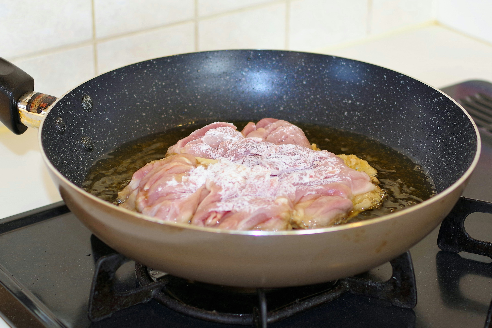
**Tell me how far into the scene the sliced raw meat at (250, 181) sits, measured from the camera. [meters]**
about 0.509 meters

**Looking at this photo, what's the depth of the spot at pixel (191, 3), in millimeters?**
about 758 millimeters

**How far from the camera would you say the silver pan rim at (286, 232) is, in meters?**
about 0.410 meters

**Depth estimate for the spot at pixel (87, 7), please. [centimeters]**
about 69.0 centimeters

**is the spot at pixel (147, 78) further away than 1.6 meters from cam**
nope

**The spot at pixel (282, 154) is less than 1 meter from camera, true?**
yep

